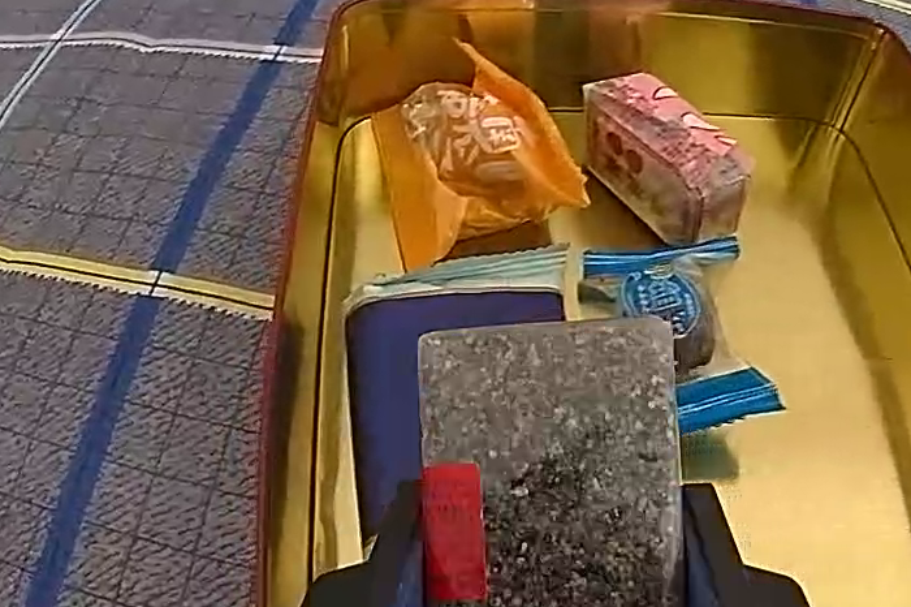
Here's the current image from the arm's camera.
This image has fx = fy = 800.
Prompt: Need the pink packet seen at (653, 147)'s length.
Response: Tip to tip, the pink packet seen at (653, 147) measures about 5.8 centimeters.

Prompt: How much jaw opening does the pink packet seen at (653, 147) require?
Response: A gripper closing on the pink packet seen at (653, 147) needs an opening of about 3.4 centimeters.

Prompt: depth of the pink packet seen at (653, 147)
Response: The depth of the pink packet seen at (653, 147) is 21.1 centimeters.

